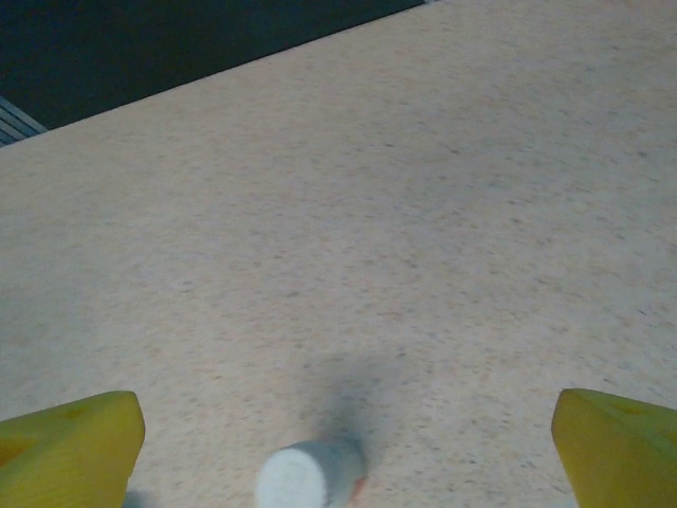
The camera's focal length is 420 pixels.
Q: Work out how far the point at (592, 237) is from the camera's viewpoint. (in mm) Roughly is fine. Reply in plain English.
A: It's about 295 mm away.
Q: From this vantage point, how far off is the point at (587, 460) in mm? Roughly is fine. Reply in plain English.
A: Estimated at 82 mm.
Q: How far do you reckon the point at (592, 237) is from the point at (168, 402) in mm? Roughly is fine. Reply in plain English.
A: About 357 mm apart.
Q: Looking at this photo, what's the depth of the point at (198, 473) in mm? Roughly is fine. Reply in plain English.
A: I'd say 317 mm.
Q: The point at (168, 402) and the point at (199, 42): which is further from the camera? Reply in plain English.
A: It would be the point at (199, 42).
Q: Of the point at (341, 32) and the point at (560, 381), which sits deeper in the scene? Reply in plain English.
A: Farther: the point at (341, 32)
